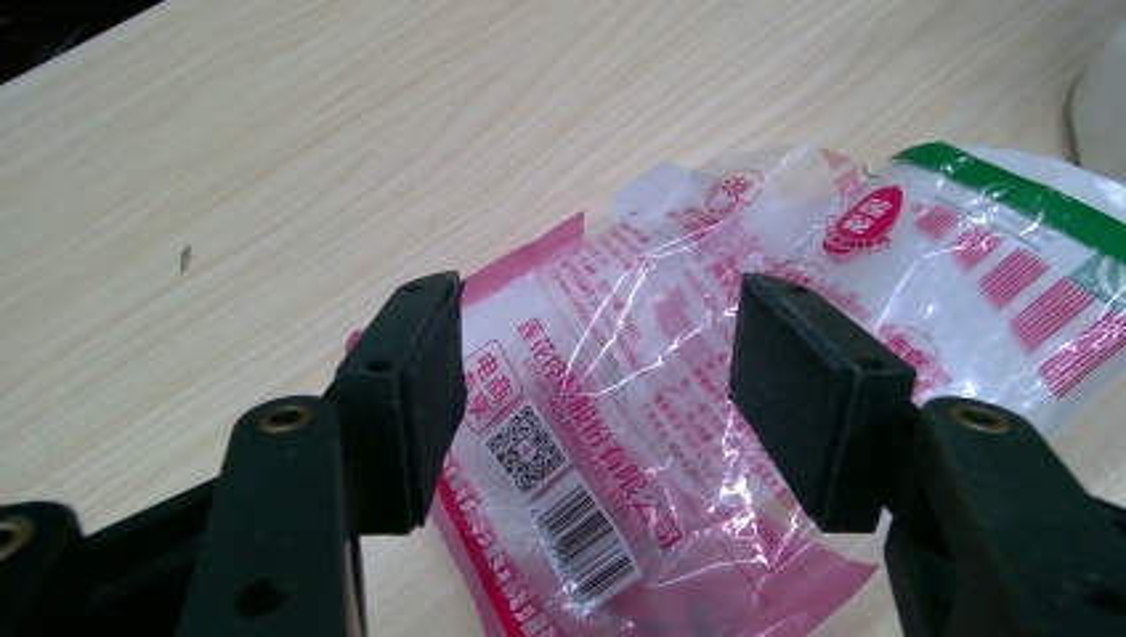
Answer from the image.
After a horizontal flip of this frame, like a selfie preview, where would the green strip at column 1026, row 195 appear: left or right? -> left
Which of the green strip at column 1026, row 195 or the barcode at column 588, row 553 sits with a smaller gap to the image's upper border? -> the green strip
